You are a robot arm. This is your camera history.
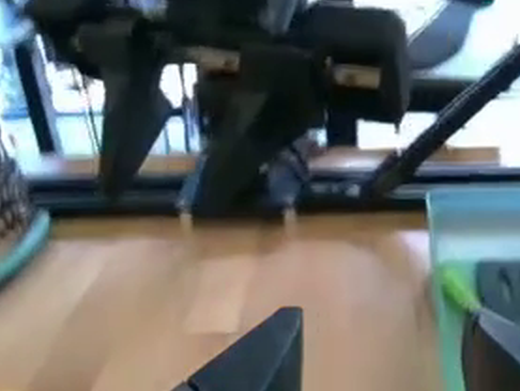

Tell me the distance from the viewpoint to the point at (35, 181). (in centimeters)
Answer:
73.0 centimeters.
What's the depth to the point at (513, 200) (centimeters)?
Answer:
52.0 centimeters.
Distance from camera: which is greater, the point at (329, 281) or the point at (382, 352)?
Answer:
The point at (329, 281).
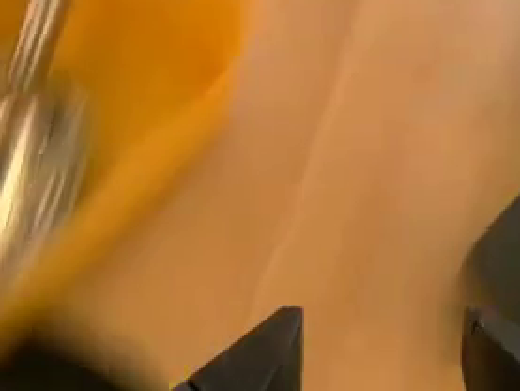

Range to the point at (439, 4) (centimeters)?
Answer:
39.5 centimeters.
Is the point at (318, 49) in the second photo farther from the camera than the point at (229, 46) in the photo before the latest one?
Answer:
Yes.
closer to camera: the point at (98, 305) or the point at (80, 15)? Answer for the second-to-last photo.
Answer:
The point at (80, 15).
